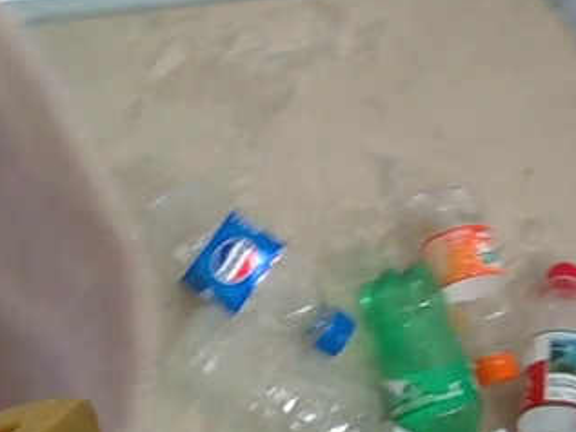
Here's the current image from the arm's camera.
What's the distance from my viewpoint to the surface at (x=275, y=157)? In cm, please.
approx. 57.4 cm
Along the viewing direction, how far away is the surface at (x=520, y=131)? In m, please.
approx. 0.701 m
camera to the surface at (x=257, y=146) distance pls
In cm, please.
approx. 57.2 cm
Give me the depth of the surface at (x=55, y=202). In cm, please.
approx. 17.9 cm
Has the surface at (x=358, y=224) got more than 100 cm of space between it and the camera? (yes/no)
no
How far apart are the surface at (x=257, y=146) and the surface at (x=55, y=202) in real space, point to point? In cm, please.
approx. 39.8 cm
